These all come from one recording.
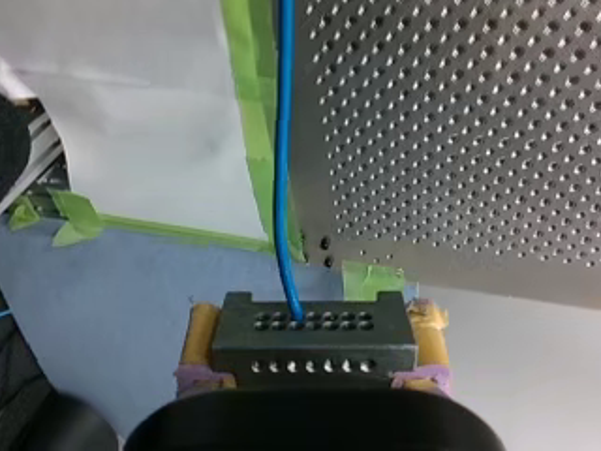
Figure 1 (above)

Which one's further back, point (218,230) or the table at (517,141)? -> Between point (218,230) and the table at (517,141), the object deeper in the scene is point (218,230).
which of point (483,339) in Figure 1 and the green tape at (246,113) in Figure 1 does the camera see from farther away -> From the camera's viewpoint, the farther of point (483,339) in Figure 1 and the green tape at (246,113) in Figure 1 is point (483,339) in Figure 1.
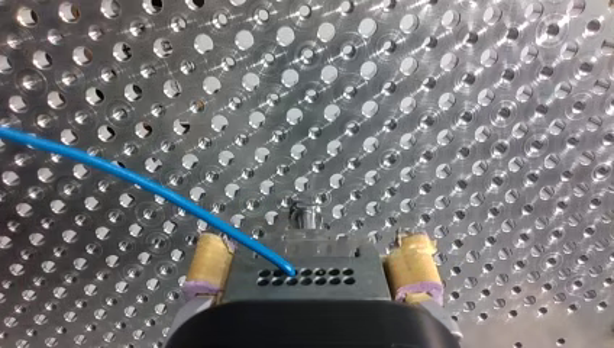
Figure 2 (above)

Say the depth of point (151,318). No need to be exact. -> The depth of point (151,318) is 29 cm.
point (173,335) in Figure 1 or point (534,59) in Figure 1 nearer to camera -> Of point (173,335) in Figure 1 and point (534,59) in Figure 1, the shallower in depth is point (534,59) in Figure 1.
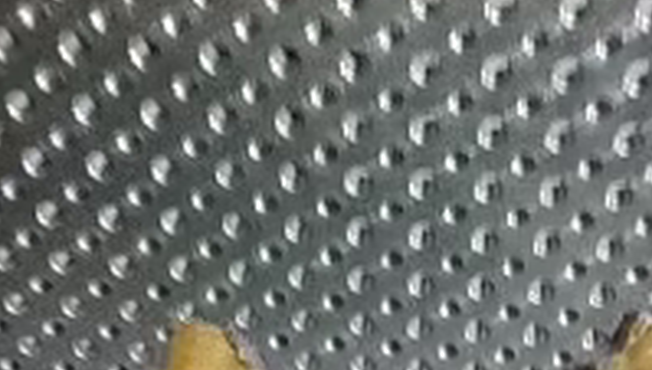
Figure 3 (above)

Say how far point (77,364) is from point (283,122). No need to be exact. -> Taking depth into account, point (77,364) and point (283,122) are 14 cm apart.
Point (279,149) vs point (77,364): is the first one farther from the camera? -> No.
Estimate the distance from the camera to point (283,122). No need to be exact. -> From the viewpoint of this photo, point (283,122) is 29 cm away.
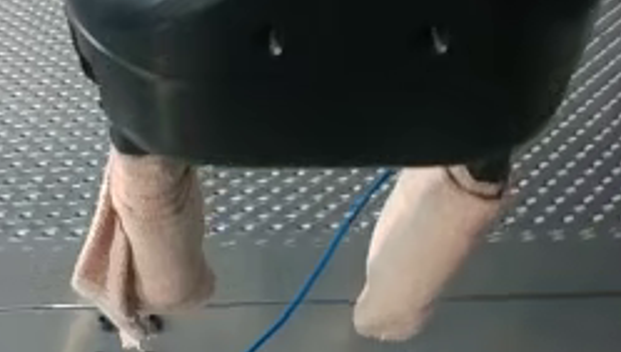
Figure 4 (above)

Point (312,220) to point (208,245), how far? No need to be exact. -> In the real scene, point (312,220) and point (208,245) are separated by 8 cm, point to point.
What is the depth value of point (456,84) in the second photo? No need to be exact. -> The camera depth at point (456,84) in the second photo is 22 cm.
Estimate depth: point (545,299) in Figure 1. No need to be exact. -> Point (545,299) in Figure 1 is at a depth of 57 cm.
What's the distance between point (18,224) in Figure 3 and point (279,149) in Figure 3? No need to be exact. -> distance from point (18,224) in Figure 3 to point (279,149) in Figure 3 is roughly 9 cm
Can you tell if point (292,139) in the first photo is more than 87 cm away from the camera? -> No.
